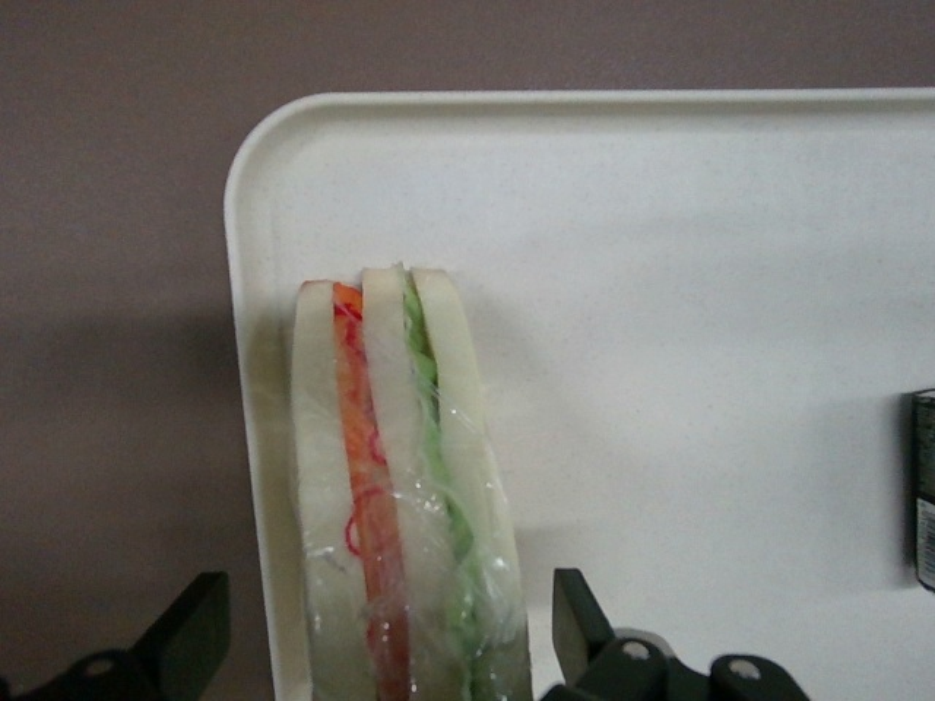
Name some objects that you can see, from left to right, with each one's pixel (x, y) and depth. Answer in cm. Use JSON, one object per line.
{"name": "wrapped sandwich", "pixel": [411, 565], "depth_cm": 11.9}
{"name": "white tray", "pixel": [701, 323], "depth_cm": 18.9}

